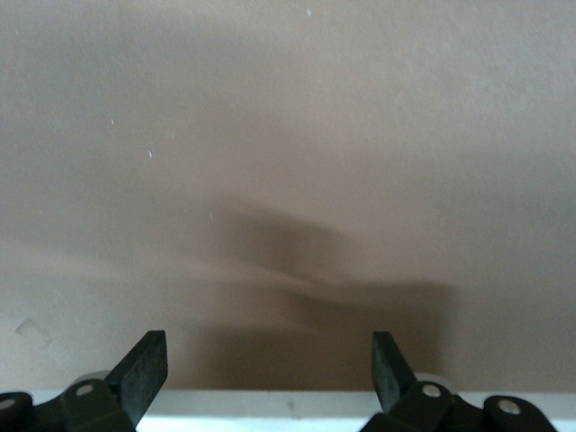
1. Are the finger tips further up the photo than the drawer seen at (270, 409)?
yes
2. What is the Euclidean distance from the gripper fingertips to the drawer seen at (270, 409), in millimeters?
27 mm
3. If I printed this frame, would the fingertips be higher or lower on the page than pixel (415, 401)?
higher
